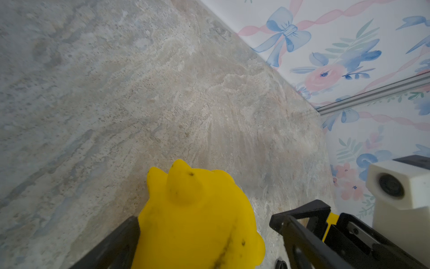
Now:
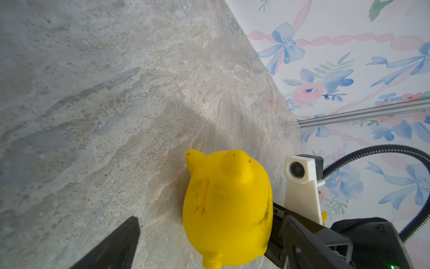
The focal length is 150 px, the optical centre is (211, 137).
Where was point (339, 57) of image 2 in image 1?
[357, 29]
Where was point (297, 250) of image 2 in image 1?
on the gripper
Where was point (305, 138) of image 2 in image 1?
[328, 127]
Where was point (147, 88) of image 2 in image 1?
[105, 151]
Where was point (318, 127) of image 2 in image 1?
[343, 111]
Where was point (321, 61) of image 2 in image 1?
[334, 40]
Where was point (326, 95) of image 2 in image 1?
[347, 75]
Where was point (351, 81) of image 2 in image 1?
[378, 52]
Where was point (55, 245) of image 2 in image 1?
out of view
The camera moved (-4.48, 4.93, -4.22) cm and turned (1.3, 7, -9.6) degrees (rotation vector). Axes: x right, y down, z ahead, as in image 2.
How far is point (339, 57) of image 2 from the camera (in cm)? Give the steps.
Match in image 1: (357, 29)
Lens distortion: small, but non-square pixels can throw off triangulation
Depth ~ 46.3 cm
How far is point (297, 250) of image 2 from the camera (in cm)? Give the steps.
Match in image 1: it moves with the camera, so can't triangulate
Depth ~ 7.9 cm
